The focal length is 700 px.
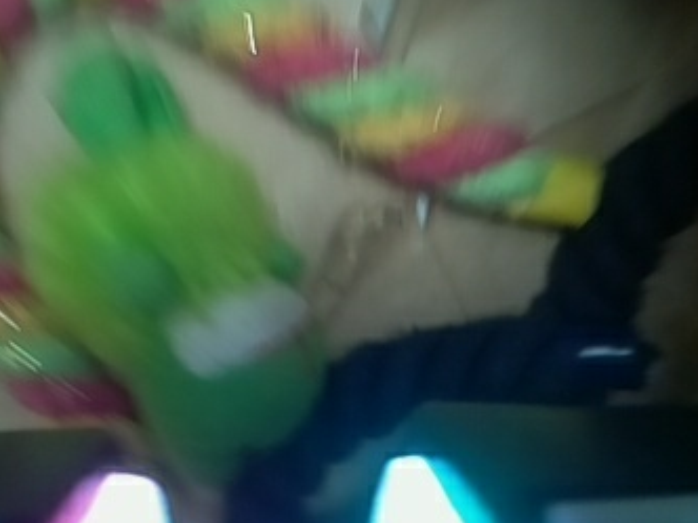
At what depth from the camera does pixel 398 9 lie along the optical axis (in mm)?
136

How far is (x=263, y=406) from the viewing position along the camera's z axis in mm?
135

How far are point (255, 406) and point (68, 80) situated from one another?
0.073m

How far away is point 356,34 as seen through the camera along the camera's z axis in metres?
0.137

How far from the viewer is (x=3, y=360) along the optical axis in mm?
132

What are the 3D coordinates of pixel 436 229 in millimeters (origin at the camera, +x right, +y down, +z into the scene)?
(18, -6, 146)

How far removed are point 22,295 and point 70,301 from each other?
11 mm

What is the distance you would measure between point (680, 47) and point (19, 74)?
13.3cm

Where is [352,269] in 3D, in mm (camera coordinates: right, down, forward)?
(1, 2, 147)

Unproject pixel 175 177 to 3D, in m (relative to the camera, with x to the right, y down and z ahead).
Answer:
(-0.032, -0.016, 0.129)

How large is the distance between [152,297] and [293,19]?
0.059 meters

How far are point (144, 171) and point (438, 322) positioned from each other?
6.8cm

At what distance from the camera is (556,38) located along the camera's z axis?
5.60 inches

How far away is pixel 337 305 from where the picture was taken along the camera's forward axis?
0.483 feet

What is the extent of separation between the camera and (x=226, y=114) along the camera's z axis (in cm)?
13.5

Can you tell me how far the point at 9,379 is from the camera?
134mm

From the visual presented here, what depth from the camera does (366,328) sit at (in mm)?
149

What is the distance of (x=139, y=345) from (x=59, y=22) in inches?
2.54
